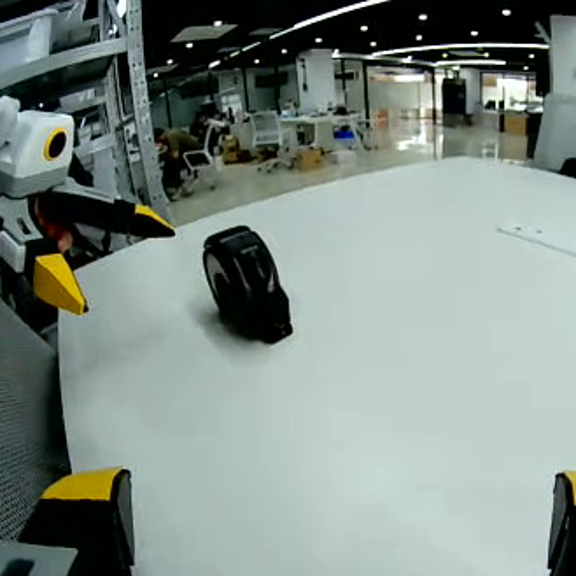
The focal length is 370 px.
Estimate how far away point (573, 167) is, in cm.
92.4
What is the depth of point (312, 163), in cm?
424.9
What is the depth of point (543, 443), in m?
0.19
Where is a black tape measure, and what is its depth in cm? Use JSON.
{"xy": [242, 275], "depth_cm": 29.5}
